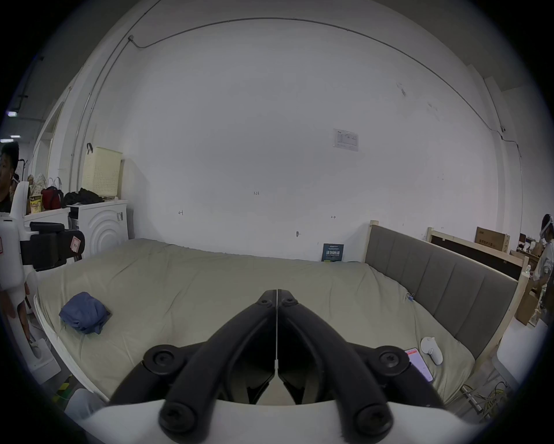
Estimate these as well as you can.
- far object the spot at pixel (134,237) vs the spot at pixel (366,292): spot at pixel (134,237)
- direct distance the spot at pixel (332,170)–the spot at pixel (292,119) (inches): 20.3
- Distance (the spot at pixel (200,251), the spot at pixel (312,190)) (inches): 37.8
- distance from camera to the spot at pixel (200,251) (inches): 44.7
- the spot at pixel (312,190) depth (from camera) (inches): 47.8
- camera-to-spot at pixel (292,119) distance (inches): 44.8
